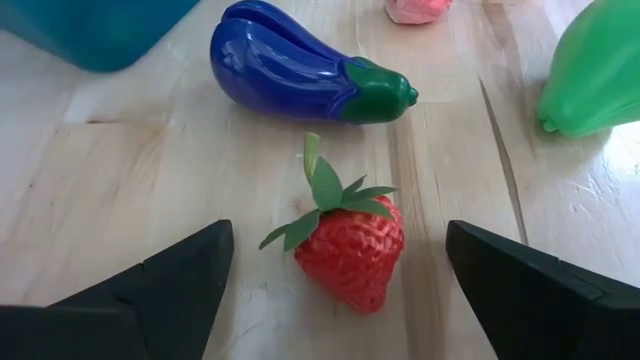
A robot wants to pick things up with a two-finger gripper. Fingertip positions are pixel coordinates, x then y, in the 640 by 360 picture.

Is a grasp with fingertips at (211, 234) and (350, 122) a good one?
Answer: No

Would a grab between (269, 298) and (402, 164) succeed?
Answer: Yes

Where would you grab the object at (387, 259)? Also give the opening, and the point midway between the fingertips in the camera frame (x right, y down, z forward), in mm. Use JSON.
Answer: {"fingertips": [[266, 187], [433, 248]], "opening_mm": 58, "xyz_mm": [10, 13, 107]}

